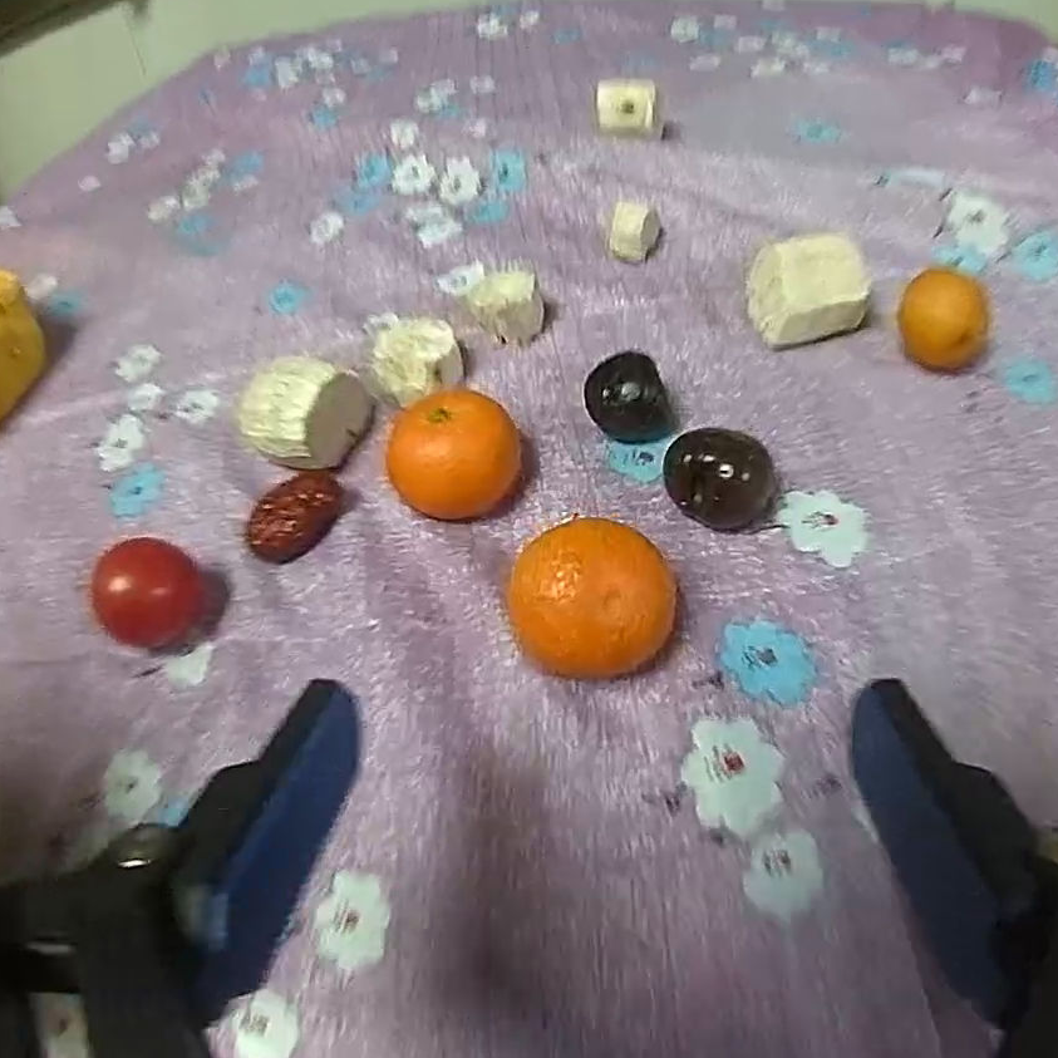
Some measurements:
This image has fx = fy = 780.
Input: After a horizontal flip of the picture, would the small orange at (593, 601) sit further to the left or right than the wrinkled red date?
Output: Left.
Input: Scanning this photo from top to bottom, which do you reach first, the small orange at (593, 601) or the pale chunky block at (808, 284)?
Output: The pale chunky block.
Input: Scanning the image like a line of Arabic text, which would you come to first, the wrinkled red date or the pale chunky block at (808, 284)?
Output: The pale chunky block.
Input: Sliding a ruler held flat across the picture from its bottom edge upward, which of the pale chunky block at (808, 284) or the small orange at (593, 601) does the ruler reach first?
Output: The small orange.
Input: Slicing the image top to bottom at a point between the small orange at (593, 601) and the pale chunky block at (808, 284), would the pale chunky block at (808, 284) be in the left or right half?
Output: Right.
